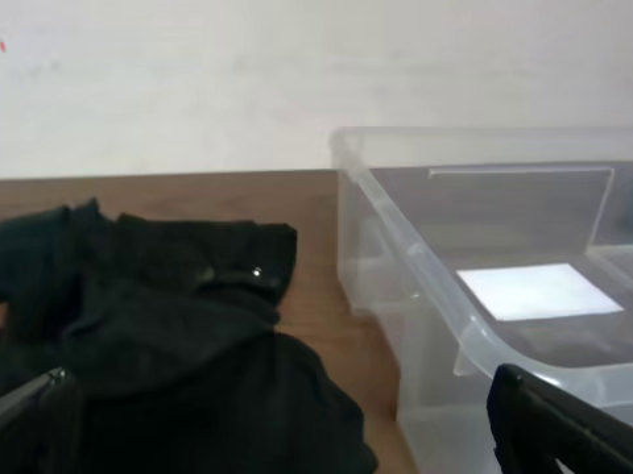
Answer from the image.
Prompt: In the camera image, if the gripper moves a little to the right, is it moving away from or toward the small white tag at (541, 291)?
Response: Toward

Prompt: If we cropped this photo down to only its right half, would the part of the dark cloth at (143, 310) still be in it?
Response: No

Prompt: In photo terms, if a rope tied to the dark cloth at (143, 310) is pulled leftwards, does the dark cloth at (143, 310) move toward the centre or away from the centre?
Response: Away from the centre

